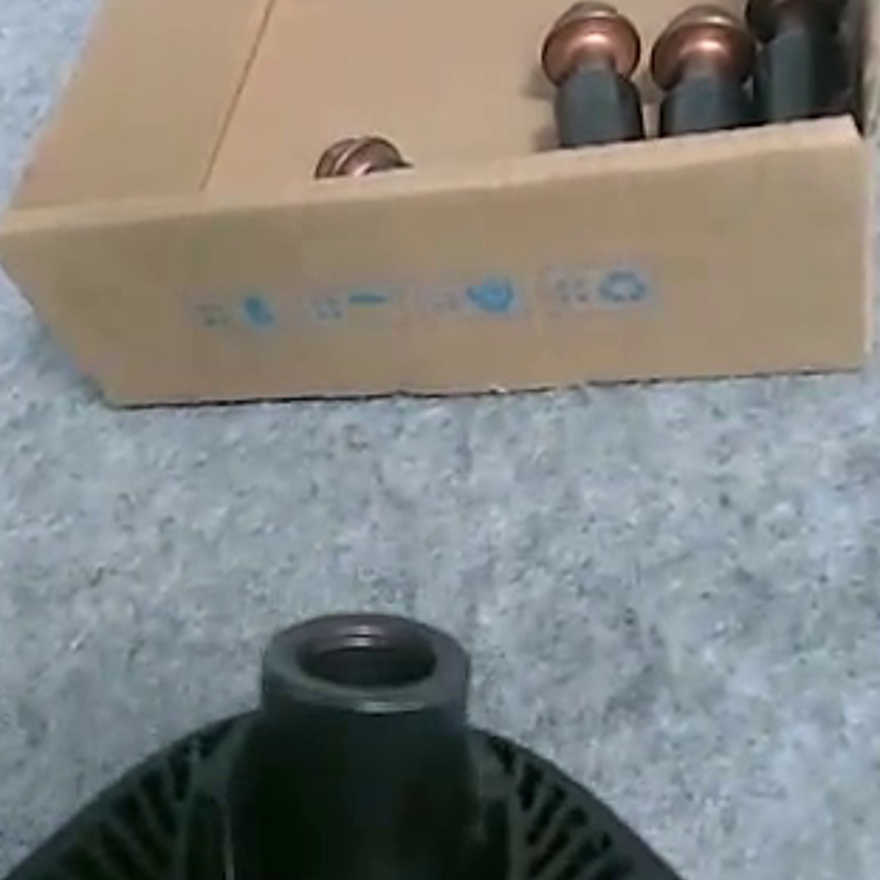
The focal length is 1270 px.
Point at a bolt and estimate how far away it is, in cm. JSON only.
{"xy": [590, 46], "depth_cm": 26.5}
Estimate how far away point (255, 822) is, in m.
0.12
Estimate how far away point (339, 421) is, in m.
0.25
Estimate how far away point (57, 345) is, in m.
0.29
